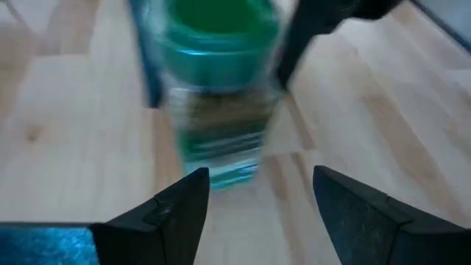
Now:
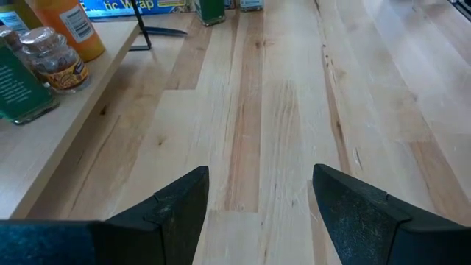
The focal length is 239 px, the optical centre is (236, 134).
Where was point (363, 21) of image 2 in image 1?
out of view
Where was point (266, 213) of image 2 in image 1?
[218, 217]
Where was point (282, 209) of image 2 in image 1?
[238, 206]
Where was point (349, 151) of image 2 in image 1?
[305, 116]
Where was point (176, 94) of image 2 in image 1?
[56, 62]
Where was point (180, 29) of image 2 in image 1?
out of view
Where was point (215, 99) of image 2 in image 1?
[121, 66]
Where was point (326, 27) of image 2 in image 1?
out of view
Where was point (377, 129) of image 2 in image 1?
[329, 88]
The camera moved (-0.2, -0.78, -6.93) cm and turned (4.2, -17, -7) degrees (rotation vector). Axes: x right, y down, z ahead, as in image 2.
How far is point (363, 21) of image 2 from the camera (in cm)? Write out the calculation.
Match in image 1: out of view, so can't triangulate
Estimated depth ≈ 39.1 cm
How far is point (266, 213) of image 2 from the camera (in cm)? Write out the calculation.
Match in image 1: (218, 217)
Lens distortion: small
Without the rotation = (218, 217) rotated by (-4.2, 17, 7) degrees = (278, 240)
Shift in y = 240 - 213 = 27 px
Pixels from centre = 240 - 134 = 106 px
Depth = (focal length * move down - pixels from centre * move ahead) / shift = (239 * (-0.78) - 106 * (-6.93)) / 27 = (-186.42 - (-734.58)) / 27 = 548.16 / 27 = 20.3 cm
